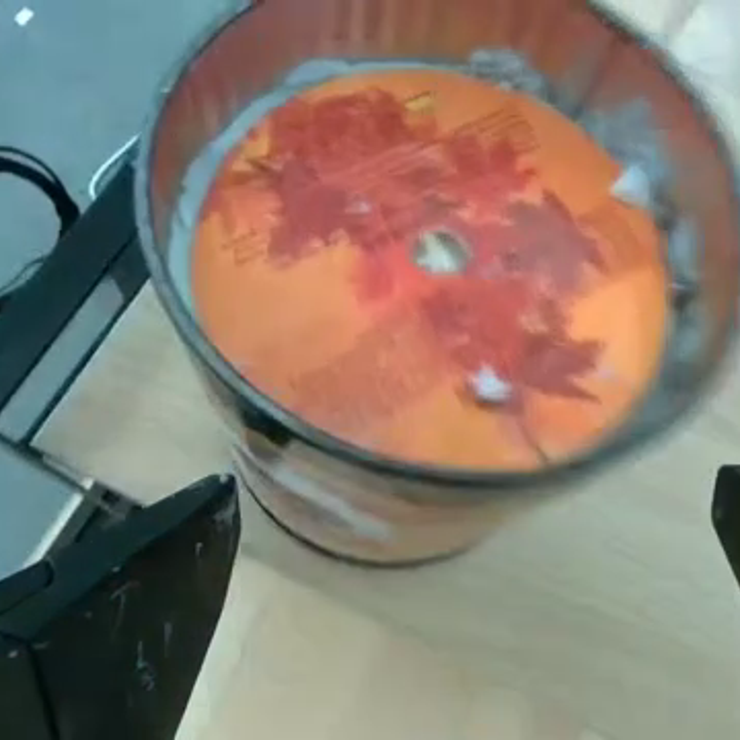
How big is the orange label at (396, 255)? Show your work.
Actual size: about 6.3 cm
Opposite edges: (209, 193), (660, 344)
Size in pixels = sqrt((660 - 209)^2 + (344 - 193)^2) = 476 px
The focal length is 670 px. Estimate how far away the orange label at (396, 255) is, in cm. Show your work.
Distance = focal length * actual size / size in pixels = 670 * 6.3 / 476 = 8.9 cm
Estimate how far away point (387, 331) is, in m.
0.086
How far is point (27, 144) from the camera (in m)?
1.273
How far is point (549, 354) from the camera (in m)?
0.087
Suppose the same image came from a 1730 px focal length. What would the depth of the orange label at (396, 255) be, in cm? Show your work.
Distance = focal length * actual size / size in pixels = 1730 * 6.3 / 476 = 22.9 cm
